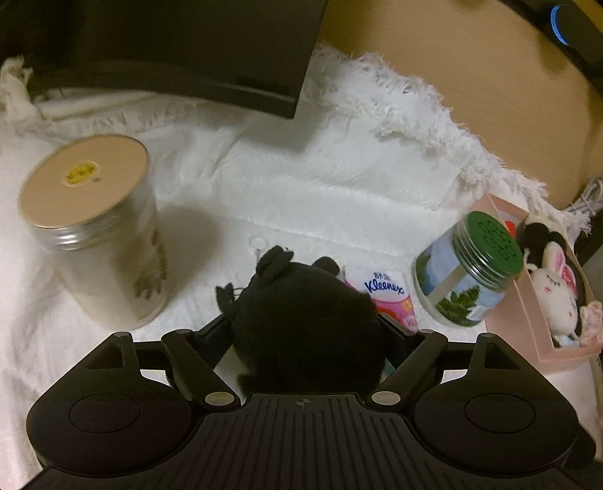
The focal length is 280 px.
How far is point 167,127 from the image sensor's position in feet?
0.833

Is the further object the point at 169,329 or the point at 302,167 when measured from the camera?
the point at 302,167

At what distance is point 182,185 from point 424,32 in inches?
12.46

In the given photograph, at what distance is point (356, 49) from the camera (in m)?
0.255

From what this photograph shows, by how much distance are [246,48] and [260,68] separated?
21 mm

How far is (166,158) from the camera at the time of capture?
244mm

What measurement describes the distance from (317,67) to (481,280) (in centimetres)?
25.0

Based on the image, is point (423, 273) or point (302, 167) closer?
point (423, 273)

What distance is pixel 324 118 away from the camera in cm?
26.9

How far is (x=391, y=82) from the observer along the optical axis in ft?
0.836

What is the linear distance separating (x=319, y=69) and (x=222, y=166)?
0.468 ft

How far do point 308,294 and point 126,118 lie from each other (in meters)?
0.292

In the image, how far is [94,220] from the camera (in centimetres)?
9.2

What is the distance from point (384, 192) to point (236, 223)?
169mm

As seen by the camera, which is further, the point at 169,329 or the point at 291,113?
the point at 291,113

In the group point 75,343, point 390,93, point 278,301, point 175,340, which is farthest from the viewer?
point 390,93

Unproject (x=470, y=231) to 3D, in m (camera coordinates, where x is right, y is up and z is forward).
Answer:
(0.126, 0.015, 0.187)

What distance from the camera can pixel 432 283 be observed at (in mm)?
207

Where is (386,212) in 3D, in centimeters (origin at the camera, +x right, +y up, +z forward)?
(9.0, 4.3, 29.9)

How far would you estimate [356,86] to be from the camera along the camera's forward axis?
0.256 metres

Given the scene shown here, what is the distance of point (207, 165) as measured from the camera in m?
0.262

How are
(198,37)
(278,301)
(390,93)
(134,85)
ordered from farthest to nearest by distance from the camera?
(390,93), (134,85), (198,37), (278,301)

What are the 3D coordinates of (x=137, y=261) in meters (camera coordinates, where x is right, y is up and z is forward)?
(-0.084, -0.005, 0.126)
